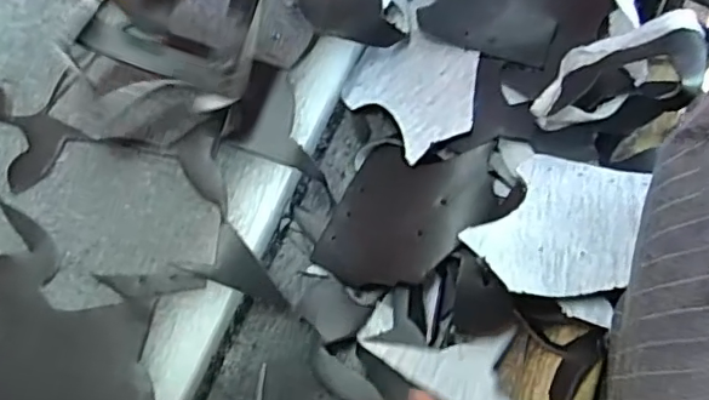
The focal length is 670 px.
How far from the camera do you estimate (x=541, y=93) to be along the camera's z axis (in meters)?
0.47

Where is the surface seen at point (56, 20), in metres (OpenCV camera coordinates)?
(-0.215, -0.130, 0.493)

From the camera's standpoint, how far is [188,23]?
0.49 metres

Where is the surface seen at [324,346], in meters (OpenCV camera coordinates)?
(-0.020, 0.097, 0.449)

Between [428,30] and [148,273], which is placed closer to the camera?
[148,273]

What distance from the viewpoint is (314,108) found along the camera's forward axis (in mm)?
479

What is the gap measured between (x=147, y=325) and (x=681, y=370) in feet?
1.04

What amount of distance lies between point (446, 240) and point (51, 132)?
10.97 inches

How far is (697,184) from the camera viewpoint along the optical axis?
0.27 m

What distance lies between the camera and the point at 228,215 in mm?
456

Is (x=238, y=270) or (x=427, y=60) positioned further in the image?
(x=427, y=60)

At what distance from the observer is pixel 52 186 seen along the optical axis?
0.46 metres

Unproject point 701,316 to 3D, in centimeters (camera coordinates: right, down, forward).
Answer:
(13.3, 4.5, 25.4)

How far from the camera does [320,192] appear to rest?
1.619ft

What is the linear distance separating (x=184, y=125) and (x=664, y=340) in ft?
1.09

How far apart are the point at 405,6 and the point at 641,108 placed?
0.638 ft

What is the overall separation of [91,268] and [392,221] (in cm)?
20.0

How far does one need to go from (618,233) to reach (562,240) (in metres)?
0.03

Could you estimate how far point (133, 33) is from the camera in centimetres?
43.8

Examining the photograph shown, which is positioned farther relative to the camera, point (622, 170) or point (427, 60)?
point (427, 60)
